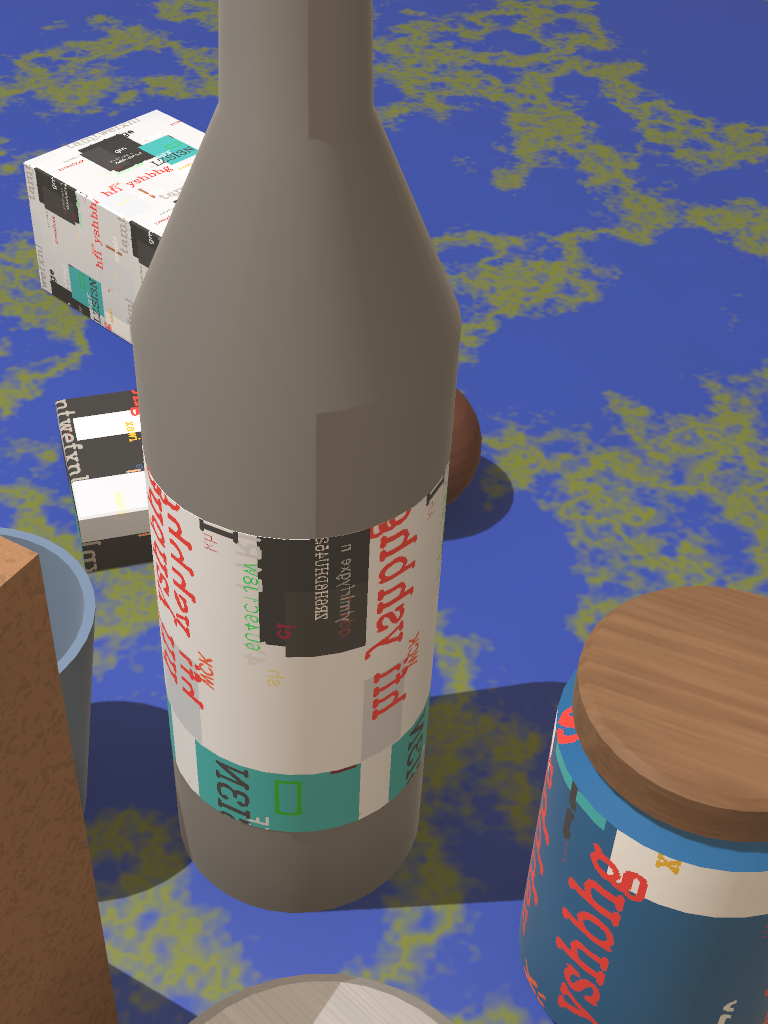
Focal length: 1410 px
What's the depth to the point at (212, 959)?
a. 406 millimeters b. 706 millimeters

a. 406 millimeters

Estimate depth: the point at (698, 726).
a. 149 millimeters b. 323 millimeters c. 219 millimeters

b. 323 millimeters

Is the point at (746, 266) or is the point at (519, 6) the farther one from the camera?
a. the point at (519, 6) b. the point at (746, 266)

a. the point at (519, 6)

At what distance from the camera does the point at (103, 208) appear?
a. 1243 millimeters b. 599 millimeters

b. 599 millimeters

The point at (8, 759) or the point at (171, 498), farther from camera?
a. the point at (171, 498) b. the point at (8, 759)

a. the point at (171, 498)

Could you work out the distance between the point at (171, 498) and the point at (698, 726)?
a. 82 millimeters b. 133 millimeters

b. 133 millimeters

If you stretched a string from the point at (519, 6) straight to the point at (746, 266), how long would it be?
a. 229 millimeters b. 154 millimeters c. 342 millimeters

c. 342 millimeters

Work out how far the point at (103, 208) is from the point at (8, 759).
a. 1436 millimeters b. 414 millimeters c. 771 millimeters d. 2675 millimeters

b. 414 millimeters

